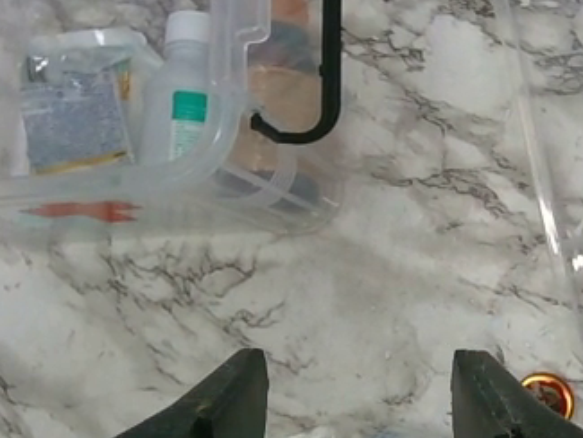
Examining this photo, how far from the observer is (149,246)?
390mm

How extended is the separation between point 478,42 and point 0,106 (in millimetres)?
286

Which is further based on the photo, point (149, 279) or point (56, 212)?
point (149, 279)

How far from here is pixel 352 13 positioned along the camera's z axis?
36.4 centimetres

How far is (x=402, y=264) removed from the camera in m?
0.328

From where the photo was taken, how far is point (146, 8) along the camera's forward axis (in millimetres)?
420

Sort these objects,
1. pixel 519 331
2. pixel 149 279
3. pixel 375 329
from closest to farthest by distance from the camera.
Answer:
pixel 519 331 < pixel 375 329 < pixel 149 279

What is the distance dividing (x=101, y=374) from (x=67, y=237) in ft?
0.262

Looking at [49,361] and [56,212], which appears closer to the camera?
[56,212]

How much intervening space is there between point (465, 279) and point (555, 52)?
0.365 ft

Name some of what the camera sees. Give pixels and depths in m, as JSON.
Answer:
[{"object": "small bottle", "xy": [187, 85], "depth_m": 0.344}, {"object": "black handle", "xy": [332, 22], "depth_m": 0.292}]

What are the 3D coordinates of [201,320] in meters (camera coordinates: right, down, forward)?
(-0.045, 0.052, 0.368)

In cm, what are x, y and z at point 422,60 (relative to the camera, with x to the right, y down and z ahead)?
(6.4, -7.7, 34.3)

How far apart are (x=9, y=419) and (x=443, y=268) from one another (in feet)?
0.848

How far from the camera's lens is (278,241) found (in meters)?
0.358

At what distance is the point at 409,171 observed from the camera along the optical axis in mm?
335

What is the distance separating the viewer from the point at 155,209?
334mm

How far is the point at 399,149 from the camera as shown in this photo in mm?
340
